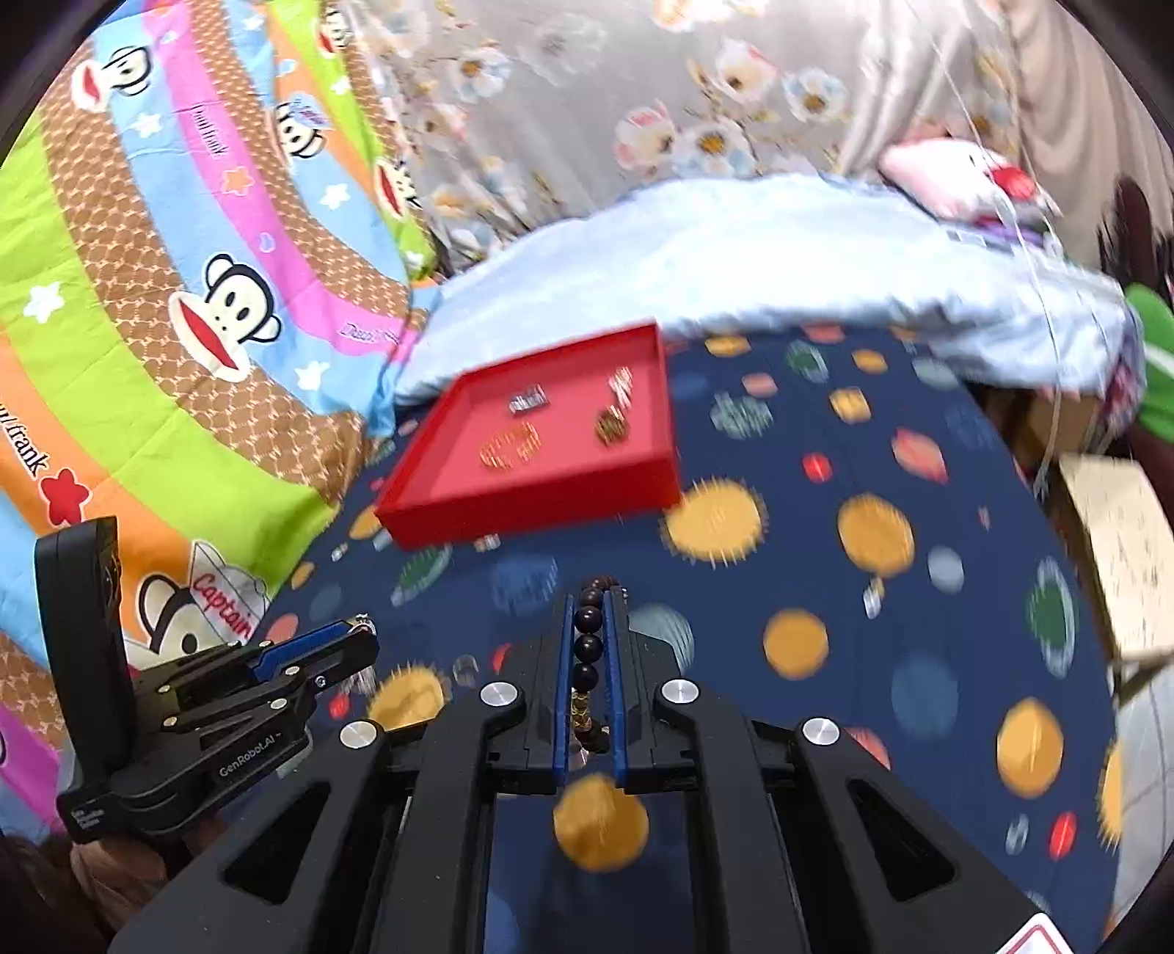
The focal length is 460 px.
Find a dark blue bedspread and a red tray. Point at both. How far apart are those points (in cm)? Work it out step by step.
Dark blue bedspread: at (955, 677), depth ≈ 15.9 cm
Red tray: at (540, 488), depth ≈ 30.5 cm
Difference in the image plane ≈ 23.8 cm
Depth difference = 30.5 - 15.9 = 14.6 cm
Distance = sqrt(difference in the image plane^2 + depth difference^2) = sqrt(23.8^2 + 14.6^2) = 27.9 cm
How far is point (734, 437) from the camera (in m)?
0.348
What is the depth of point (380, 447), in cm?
56.5
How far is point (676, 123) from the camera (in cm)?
85.0
